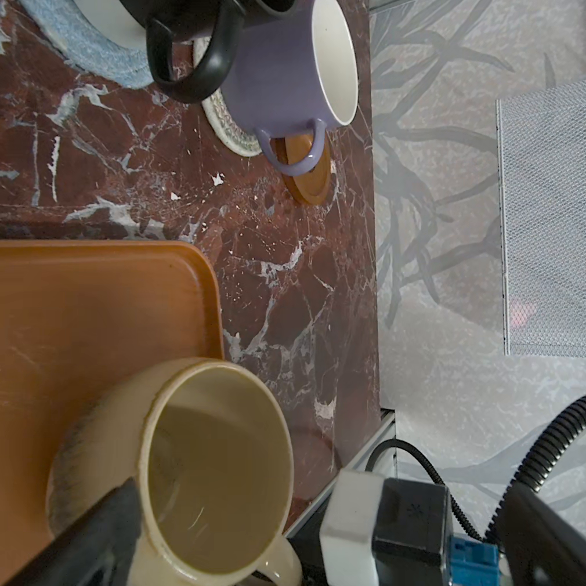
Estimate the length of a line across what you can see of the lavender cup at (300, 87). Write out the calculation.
Actual size ≈ 11.6 cm
Endpoints: (235, 120), (355, 60)
Apparent size = √((355 - 235)² + (120 - 60)²) = 134 px
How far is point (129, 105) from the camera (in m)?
0.242
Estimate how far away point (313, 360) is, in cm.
45.6
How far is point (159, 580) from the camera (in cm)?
14.5
